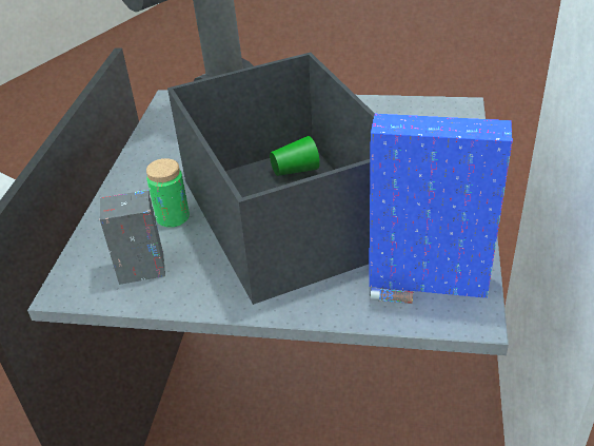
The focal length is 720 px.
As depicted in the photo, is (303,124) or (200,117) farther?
(303,124)

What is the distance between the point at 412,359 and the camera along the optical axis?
7.397 ft

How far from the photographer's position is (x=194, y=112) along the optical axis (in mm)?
1408

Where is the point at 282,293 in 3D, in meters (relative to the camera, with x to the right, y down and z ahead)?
(-0.024, 0.121, 1.229)

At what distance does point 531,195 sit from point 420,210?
78.5 centimetres

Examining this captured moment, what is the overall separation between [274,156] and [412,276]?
41.4 cm

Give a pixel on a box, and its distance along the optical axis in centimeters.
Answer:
(436, 201), 108.9 centimeters

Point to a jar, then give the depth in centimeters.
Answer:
(167, 192), 132.8 centimeters

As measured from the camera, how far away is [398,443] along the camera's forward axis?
2.025m

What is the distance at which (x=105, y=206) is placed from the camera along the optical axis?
1204 mm

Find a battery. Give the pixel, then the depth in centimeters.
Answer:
(391,295), 118.8 centimeters

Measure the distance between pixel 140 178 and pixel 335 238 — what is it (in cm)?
52.1

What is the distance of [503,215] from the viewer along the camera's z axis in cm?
277.1

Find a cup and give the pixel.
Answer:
[295,157]

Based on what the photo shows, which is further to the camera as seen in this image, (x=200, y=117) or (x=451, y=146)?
(x=200, y=117)

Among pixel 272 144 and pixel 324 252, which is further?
pixel 272 144

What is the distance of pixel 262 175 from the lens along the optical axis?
1.499 m

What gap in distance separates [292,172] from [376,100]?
1.220ft

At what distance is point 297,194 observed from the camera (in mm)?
1114

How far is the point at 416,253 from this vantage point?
1.162 m

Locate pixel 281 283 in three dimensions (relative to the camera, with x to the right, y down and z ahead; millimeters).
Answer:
(-26, 102, 1213)
